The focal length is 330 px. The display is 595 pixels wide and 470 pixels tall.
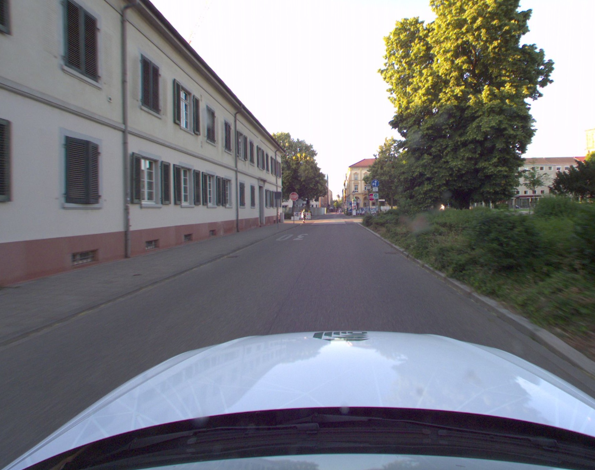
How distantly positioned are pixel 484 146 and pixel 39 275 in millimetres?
25063

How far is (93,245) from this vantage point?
32.0 ft

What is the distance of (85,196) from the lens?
9264 millimetres

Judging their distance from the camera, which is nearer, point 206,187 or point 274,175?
point 206,187

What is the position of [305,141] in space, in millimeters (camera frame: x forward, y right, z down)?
(58346, 1548, -16572)

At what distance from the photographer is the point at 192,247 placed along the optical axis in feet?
47.0

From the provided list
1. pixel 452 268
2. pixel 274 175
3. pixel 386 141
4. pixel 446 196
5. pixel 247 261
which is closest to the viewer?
pixel 452 268

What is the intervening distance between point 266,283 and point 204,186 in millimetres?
10991

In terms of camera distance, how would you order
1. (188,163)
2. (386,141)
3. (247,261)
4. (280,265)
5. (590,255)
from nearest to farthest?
(590,255), (280,265), (247,261), (188,163), (386,141)

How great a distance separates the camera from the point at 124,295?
22.9 ft

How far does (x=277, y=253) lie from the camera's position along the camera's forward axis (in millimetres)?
12607

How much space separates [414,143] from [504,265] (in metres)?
21.3

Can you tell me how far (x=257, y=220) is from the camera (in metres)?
27.8

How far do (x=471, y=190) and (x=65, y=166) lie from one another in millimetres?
26066

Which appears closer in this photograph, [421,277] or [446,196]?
[421,277]

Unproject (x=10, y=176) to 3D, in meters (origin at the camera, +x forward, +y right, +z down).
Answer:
(7.32, -5.73, -1.20)

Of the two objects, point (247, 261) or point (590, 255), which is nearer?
point (590, 255)

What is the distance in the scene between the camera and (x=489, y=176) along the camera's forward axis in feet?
74.0

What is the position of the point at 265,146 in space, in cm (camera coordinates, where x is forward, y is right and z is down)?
(3088, -288, -820)

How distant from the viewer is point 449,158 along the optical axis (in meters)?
22.8

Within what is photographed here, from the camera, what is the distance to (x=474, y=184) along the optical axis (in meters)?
22.8

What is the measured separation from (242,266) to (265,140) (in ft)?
75.4

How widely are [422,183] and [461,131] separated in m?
4.88
